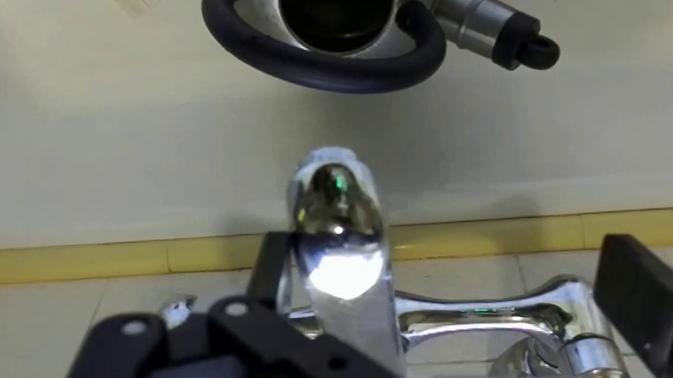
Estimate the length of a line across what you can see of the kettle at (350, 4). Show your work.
Real size ~ 19.0 cm
Edge pixels: (202, 4), (505, 4)
Apparent size = 505 - 202 = 303 px
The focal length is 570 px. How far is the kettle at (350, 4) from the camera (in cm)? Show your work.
Distance from the camera = focal length * real size / apparent size = 570 * 19.0 / 303 = 35.7 cm
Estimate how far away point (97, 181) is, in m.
0.48
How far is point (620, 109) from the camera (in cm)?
48.2
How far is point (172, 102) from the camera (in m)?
0.54
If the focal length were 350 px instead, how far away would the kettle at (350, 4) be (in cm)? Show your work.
Distance from the camera = focal length * real size / apparent size = 350 * 19.0 / 303 = 21.9 cm
